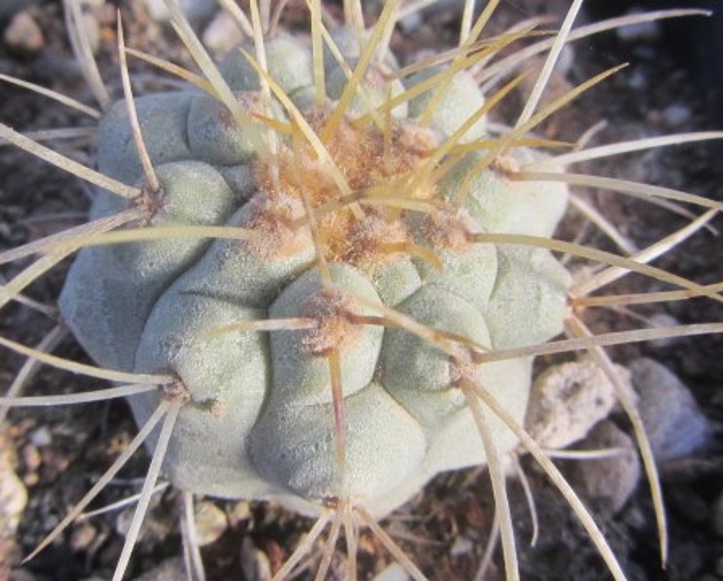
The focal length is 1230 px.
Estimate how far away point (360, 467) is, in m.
0.122
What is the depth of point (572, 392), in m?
0.156
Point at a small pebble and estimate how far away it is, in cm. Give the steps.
Position in the image: (668, 412)
Endpoints: (641, 359), (689, 454)
Size in the image = sqrt((689 - 641)^2 + (454 - 359)^2) = 106 px
Real size ≈ 1.4 cm
Distance = focal length * real size / size in the image = 1230 * 1.4 / 106 = 16.2 cm
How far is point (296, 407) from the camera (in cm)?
12.2
